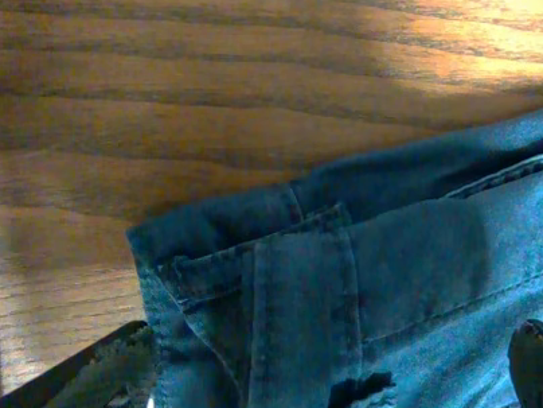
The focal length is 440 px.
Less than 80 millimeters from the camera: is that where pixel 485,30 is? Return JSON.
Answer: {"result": false}
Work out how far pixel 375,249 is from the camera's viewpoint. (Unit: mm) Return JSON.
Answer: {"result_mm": 116}
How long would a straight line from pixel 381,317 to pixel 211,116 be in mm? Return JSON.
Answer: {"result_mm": 70}
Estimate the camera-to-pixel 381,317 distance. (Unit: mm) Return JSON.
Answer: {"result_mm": 114}
